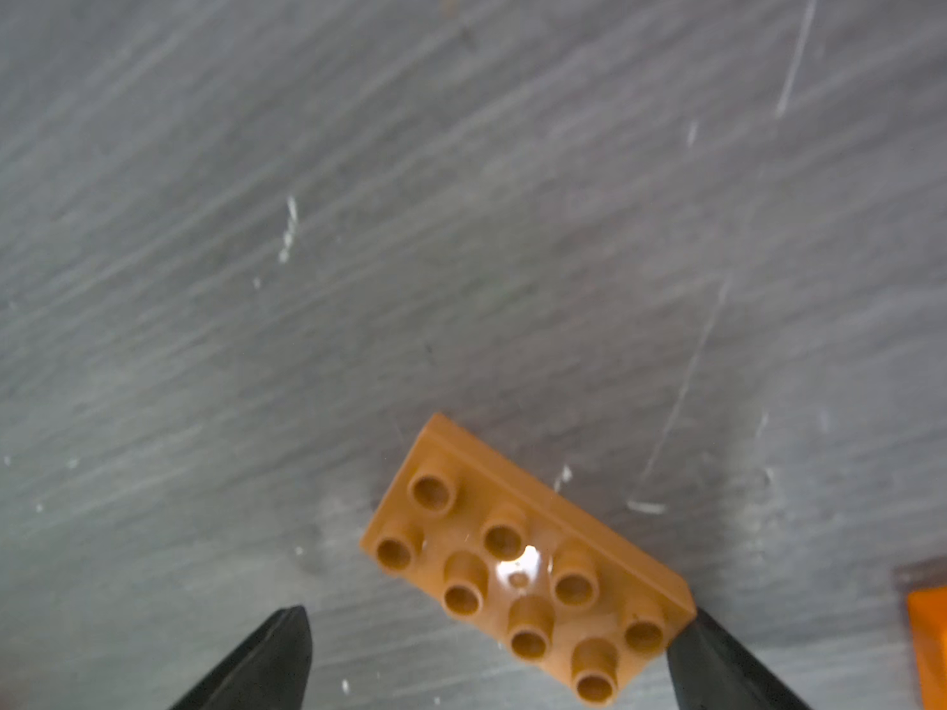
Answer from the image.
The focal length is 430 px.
Q: What's the left-right and up-down distance between where the gripper is pointing and the orange brick seen at column 526, row 568?
A: 0.4 cm right / 1.9 cm up
Q: What's the depth to the orange brick seen at column 526, row 568?
A: 8.5 cm
